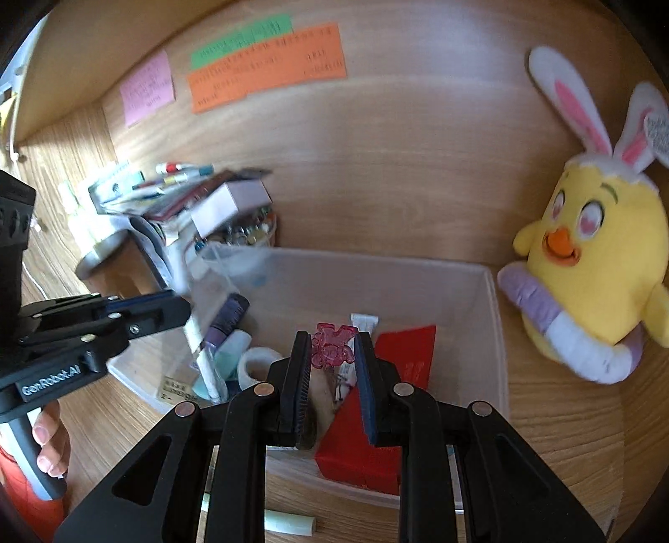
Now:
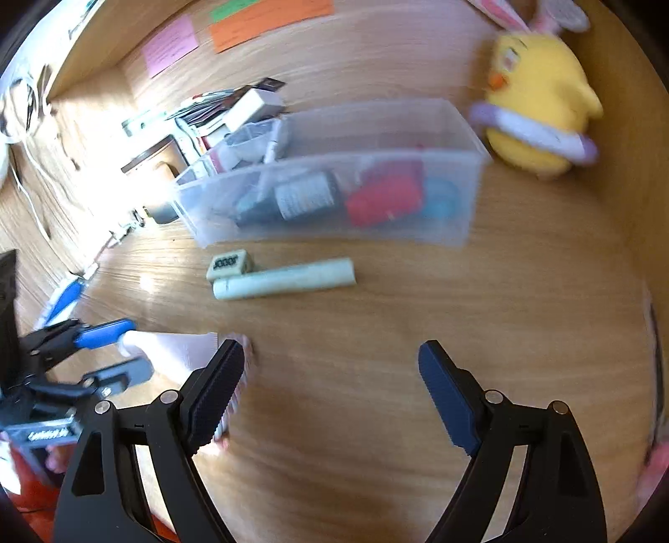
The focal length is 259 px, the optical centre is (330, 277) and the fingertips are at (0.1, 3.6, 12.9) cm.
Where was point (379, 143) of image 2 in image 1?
[381, 307]
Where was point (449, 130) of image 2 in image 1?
[474, 311]
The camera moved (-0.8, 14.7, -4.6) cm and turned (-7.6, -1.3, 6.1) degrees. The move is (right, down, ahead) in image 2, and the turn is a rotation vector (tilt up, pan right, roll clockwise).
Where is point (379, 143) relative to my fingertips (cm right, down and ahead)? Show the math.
Same point in image 1: (381, 307)
Lens distortion: too large to triangulate
Estimated depth ≈ 26.9 cm
Right of the camera ≈ 5.8 cm
Down from the camera ≈ -15.6 cm
From the fingertips = (right, down, depth) - fingertips = (5.8, -15.6, 26.9) - (0.1, 3.6, 12.9) = (5.7, -19.2, 14.0) cm
If I closed now, would that point be between the fingertips? no
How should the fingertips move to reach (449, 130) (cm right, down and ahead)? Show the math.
Same point in image 1: (474, 311)
Lens distortion: too large to triangulate
Estimated depth ≈ 21.3 cm
Right of the camera ≈ 12.1 cm
Down from the camera ≈ -14.9 cm
From the fingertips = (right, down, depth) - fingertips = (12.1, -14.9, 21.3) - (0.1, 3.6, 12.9) = (12.0, -18.5, 8.4) cm
If I closed now, would that point be between the fingertips? no
